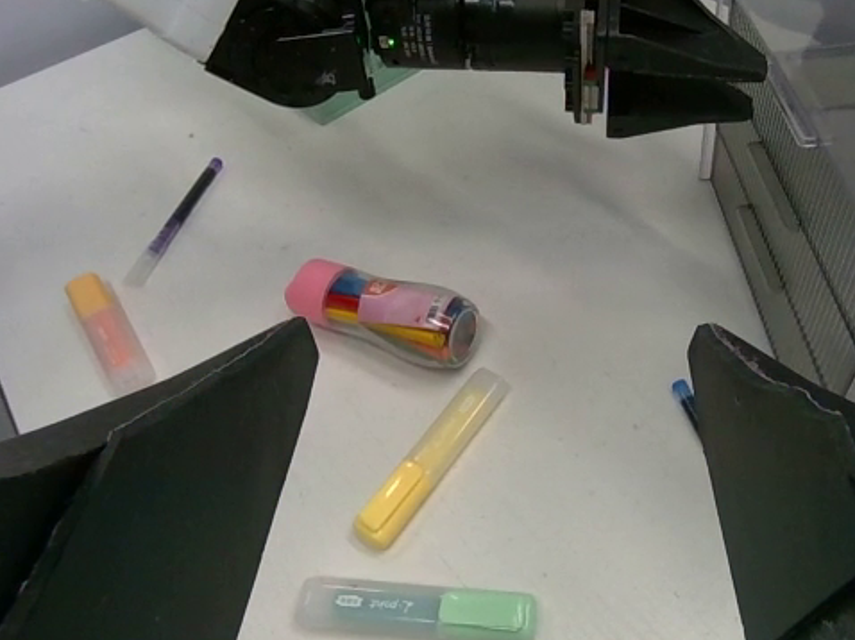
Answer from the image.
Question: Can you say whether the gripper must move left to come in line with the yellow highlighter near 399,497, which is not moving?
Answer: Yes.

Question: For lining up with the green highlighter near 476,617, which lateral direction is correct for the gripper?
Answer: Left.

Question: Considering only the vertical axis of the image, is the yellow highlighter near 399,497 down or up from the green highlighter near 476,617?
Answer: Up.

